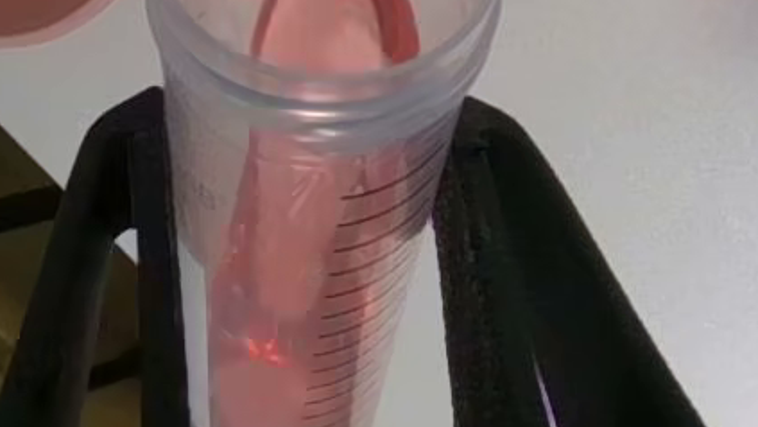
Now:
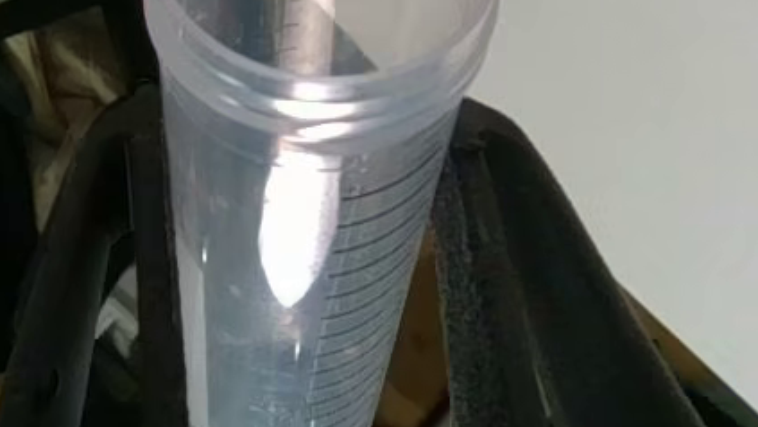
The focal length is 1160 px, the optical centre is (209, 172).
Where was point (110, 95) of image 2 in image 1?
out of view
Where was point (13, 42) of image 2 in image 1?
out of view
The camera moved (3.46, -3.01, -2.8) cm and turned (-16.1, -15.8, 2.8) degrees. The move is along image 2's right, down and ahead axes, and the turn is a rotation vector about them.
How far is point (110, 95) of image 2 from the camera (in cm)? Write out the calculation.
Same point in image 1: out of view, so can't triangulate
Estimated depth ~ 120.3 cm
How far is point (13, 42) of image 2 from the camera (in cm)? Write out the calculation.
Same point in image 1: out of view, so can't triangulate
Estimated depth ~ 116.1 cm
